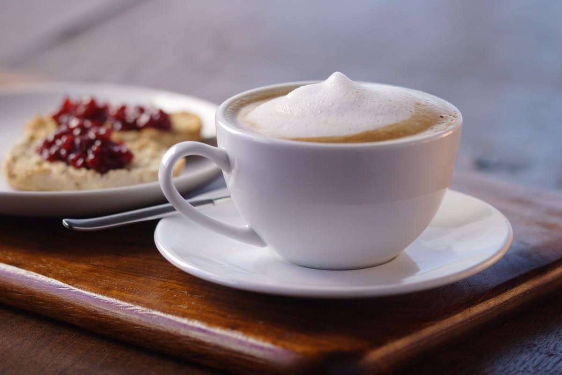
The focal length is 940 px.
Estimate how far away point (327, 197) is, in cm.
38.5
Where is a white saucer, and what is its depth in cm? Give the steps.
Location: (410, 271)
Endpoints: (168, 259), (511, 243)
Span in the image = √((511 - 168)² + (259 - 243)²) = 343 px
True span ≈ 14.9 cm
Depth = focal length · true span / span in the image = 940 · 14.9 / 343 = 40.8 cm
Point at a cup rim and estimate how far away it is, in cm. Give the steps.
Location: (315, 144)
Endpoints: (214, 116), (461, 126)
Span in the image = √((461 - 214)² + (126 - 116)²) = 247 px
True span ≈ 10.3 cm
Depth = focal length · true span / span in the image = 940 · 10.3 / 247 = 39.2 cm
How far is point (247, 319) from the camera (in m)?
0.380
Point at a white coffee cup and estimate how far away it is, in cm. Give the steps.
Location: (323, 190)
Endpoints: (159, 176), (442, 199)
Span in the image = √((442 - 159)² + (199 - 176)²) = 284 px
True span ≈ 11.9 cm
Depth = focal length · true span / span in the image = 940 · 11.9 / 284 = 39.4 cm
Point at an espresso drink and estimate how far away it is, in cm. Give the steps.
Location: (346, 112)
Endpoints: (233, 114), (457, 112)
Span in the image = √((457 - 233)² + (114 - 112)²) = 224 px
True span ≈ 9.6 cm
Depth = focal length · true span / span in the image = 940 · 9.6 / 224 = 40.3 cm
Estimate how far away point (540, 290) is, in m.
0.417
